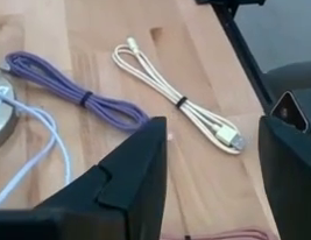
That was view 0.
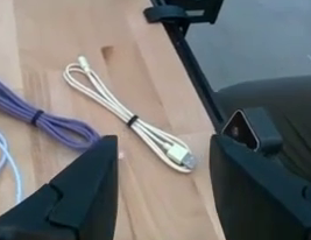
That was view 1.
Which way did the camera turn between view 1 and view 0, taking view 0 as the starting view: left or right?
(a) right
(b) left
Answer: (a)
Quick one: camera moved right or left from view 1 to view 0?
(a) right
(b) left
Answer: (b)
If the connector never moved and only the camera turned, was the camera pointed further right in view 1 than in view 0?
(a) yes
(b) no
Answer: (a)
